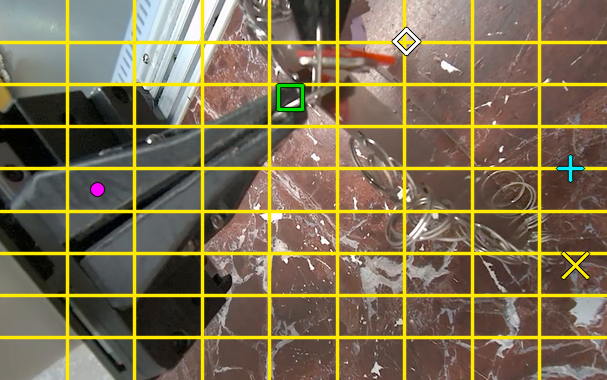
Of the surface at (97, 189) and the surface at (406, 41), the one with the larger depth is the surface at (406, 41).
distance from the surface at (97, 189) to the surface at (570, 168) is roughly 8.9 in
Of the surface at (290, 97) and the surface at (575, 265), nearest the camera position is the surface at (290, 97).
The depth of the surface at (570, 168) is 7.2 in.
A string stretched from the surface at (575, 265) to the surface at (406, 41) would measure 6.5 in.
